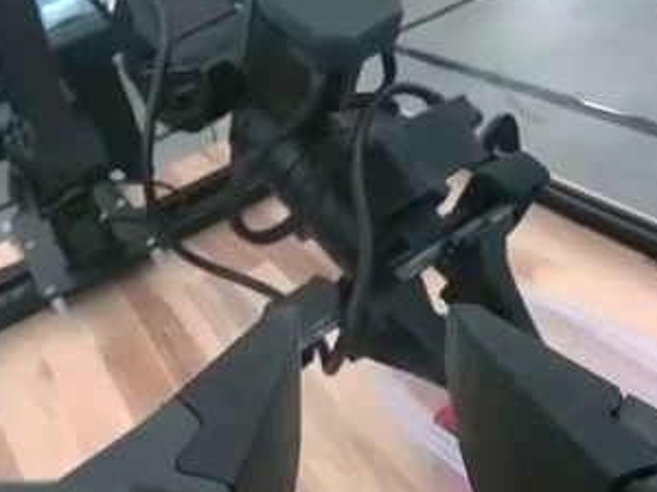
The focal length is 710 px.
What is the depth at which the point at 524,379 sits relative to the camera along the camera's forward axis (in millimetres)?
79

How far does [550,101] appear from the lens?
8.845 ft

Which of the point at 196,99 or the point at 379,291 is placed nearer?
the point at 379,291

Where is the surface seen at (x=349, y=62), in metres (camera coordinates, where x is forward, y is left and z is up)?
(0.316, -0.009, 0.083)

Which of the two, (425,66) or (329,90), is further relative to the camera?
(425,66)

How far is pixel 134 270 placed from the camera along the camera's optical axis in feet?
2.382

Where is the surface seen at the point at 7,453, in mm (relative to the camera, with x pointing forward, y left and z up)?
(550, 249, -161)

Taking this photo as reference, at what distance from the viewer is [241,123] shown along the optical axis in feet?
1.255

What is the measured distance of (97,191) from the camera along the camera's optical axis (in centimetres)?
74.7

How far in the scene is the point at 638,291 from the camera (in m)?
0.548

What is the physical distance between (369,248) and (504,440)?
0.822 feet

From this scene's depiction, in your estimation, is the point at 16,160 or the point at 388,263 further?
the point at 16,160

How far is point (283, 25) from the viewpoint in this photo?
0.312m

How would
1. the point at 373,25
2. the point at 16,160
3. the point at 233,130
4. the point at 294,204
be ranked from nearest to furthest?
the point at 373,25 < the point at 294,204 < the point at 233,130 < the point at 16,160

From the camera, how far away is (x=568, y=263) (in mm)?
592

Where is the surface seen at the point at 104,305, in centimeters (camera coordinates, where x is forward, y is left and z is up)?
(68.7, 21.8, -5.7)

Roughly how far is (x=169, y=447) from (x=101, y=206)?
69.8 centimetres

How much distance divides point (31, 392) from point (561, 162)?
2047mm

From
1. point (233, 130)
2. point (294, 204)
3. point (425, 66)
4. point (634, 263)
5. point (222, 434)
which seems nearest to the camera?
point (222, 434)

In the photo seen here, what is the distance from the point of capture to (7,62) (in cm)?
55.2

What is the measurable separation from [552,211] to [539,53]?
264.1 centimetres

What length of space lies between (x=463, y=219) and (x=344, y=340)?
0.091 metres

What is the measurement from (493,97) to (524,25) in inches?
30.19
